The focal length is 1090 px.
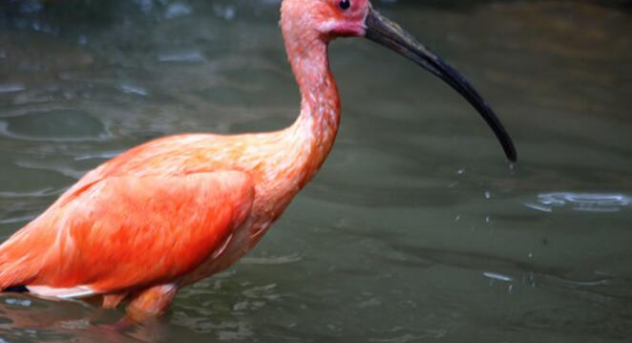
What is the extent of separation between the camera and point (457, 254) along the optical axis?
569cm

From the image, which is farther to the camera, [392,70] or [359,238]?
[392,70]

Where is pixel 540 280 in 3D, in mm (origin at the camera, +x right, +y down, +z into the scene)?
(1121, 543, 5420)

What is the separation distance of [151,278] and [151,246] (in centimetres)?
15

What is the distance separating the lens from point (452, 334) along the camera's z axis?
15.8 feet

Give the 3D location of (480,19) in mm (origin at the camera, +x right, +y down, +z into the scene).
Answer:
(1533, -1413, 10120)

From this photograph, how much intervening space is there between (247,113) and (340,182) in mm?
1154

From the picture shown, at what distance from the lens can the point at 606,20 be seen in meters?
10.2

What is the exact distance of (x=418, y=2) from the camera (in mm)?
10530

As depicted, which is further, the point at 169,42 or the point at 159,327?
the point at 169,42

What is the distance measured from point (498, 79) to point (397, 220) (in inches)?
107

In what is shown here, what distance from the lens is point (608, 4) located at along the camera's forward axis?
10737 millimetres

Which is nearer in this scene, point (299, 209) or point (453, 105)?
point (299, 209)

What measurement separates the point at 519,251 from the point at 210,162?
1859mm

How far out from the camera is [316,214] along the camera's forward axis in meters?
6.13

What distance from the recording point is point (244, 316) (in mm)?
4945

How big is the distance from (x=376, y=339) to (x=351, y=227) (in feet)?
4.16

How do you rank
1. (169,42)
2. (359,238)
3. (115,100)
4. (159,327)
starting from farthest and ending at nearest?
(169,42) → (115,100) → (359,238) → (159,327)

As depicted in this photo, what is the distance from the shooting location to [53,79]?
7.85 m

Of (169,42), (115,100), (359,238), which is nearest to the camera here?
(359,238)

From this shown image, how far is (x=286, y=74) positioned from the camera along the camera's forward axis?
27.2 feet

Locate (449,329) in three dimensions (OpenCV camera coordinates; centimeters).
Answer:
(60, 71, 488)

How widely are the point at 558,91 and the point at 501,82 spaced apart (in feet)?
1.42
